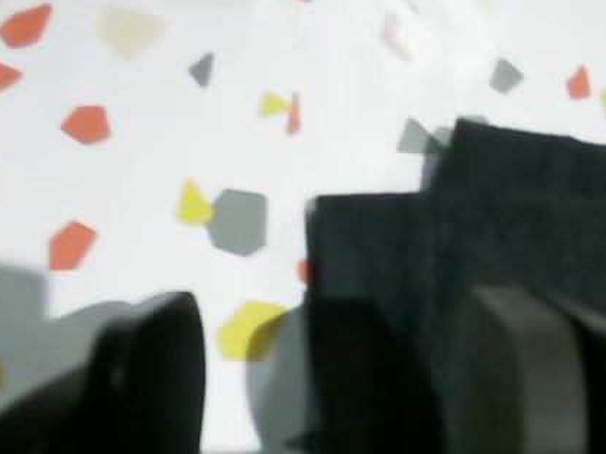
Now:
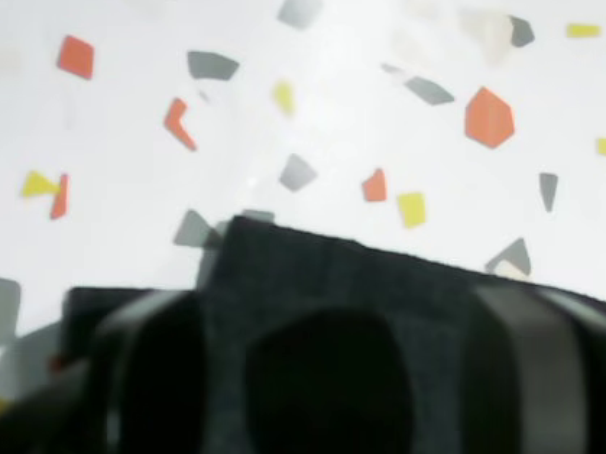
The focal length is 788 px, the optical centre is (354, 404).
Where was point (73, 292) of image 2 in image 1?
[315, 201]
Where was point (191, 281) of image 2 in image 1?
[416, 184]
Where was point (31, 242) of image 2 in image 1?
[272, 158]
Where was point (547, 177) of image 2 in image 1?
out of view
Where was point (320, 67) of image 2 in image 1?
out of view
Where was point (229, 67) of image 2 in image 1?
out of view
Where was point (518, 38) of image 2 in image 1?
out of view
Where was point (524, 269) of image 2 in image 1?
out of view
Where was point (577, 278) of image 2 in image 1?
out of view
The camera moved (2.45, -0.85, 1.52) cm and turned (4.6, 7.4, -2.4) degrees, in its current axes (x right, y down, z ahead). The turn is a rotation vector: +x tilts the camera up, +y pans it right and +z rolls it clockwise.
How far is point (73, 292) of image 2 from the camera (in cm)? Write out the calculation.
Same point in image 1: (315, 201)
Lens distortion: small
Corrected for the turn = (315, 201) rotated by (-4.6, -7.4, 2.4) degrees = (221, 261)
Shift in x = 221 − 73 = 148 px
Pixels from centre = 221 − 354 = -133 px
Depth = (focal length × move right − pixels from centre × move ahead) / shift = (788 × 2.45 − (-133) × 1.52) / 148 = (1930.6 − (-202.16)) / 148 = 2132.76 / 148 = 14.4 cm
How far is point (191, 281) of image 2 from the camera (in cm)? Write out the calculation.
Same point in image 1: (416, 184)
Lens distortion: small
Corrected for the turn = (416, 184) rotated by (-4.6, -7.4, 2.4) degrees = (321, 252)
Shift in x = 321 − 191 = 130 px
Pixels from centre = 321 − 354 = -33 px
Depth = (focal length × move right − pixels from centre × move ahead) / shift = (788 × 2.45 − (-33) × 1.52) / 130 = (1930.6 − (-50.16)) / 130 = 1980.76 / 130 = 15.2 cm
